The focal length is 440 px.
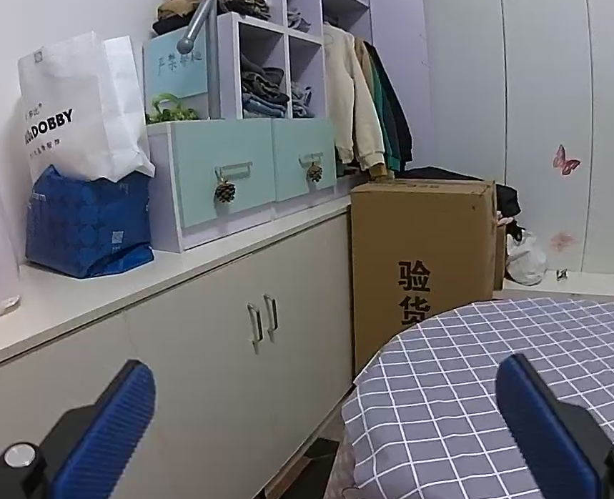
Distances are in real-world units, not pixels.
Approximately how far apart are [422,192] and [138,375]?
126.6 centimetres

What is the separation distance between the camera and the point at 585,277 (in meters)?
1.623

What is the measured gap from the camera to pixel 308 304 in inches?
50.11

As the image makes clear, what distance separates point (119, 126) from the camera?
0.804 metres

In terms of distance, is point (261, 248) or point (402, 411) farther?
point (261, 248)

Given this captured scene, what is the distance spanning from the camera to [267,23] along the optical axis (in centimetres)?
116.9

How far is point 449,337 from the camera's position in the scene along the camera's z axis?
2.092 feet

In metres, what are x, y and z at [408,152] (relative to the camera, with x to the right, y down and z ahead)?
(0.398, -0.381, 1.681)

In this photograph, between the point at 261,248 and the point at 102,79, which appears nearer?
the point at 102,79

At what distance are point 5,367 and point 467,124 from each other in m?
1.865

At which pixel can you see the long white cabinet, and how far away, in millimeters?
[206, 335], 901 millimeters

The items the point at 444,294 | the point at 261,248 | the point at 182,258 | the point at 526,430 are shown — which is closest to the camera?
the point at 526,430

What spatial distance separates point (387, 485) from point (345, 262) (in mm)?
1102

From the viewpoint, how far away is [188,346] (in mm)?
854

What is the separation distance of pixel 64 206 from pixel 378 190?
912 millimetres

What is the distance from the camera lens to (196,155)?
97.0cm

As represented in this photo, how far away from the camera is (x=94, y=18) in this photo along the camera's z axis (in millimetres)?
1022

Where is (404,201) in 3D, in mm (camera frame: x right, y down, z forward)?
(297, -147, 1324)
